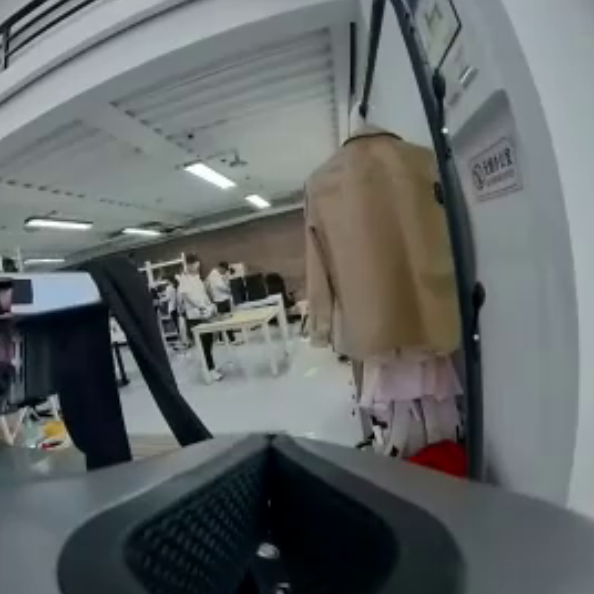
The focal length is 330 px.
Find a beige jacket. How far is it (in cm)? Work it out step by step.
Pixel: (382, 298)
Opposite edges: (369, 135), (387, 355)
Size in the image = sqrt((387 - 369)^2 + (355 - 135)^2) = 221 px
Actual size ≈ 73.2 cm
Depth = focal length * actual size / size in the image = 330 * 73.2 / 221 = 109.3 cm
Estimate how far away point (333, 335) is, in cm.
113.9
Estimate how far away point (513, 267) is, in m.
0.716
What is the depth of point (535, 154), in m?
0.484
